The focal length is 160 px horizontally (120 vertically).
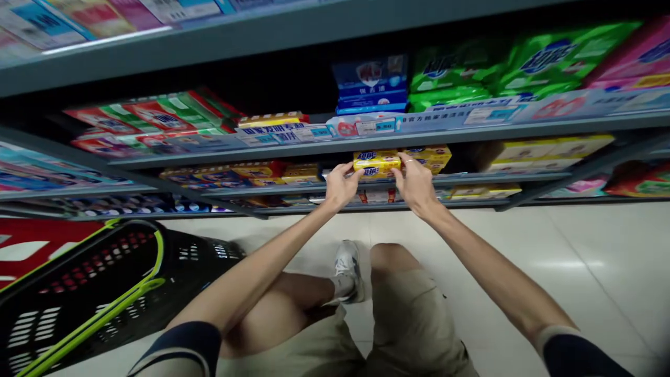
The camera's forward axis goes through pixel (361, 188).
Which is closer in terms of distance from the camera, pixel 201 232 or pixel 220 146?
pixel 220 146

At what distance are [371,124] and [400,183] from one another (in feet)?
0.52

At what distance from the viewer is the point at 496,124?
11.31 inches

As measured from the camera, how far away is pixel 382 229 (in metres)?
0.81

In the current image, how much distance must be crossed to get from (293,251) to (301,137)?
270 millimetres

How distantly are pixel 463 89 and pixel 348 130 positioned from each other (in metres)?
0.21

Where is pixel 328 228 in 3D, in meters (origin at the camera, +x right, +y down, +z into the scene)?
(-0.155, 0.249, 0.765)

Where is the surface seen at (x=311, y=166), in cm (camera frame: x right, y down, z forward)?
(-15.9, -9.5, 51.5)

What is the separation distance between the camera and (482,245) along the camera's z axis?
0.27m

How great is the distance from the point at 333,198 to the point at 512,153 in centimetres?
43.4

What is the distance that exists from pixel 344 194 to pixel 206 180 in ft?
1.57

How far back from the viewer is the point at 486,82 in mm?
261

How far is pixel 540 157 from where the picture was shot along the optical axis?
395 millimetres

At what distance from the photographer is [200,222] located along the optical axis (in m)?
1.01

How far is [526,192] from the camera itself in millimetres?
621

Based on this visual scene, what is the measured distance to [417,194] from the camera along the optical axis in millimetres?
310

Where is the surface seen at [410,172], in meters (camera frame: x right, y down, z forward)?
(0.091, -0.041, 0.306)

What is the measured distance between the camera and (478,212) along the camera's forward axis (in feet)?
2.67

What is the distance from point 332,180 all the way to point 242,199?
22.54 inches
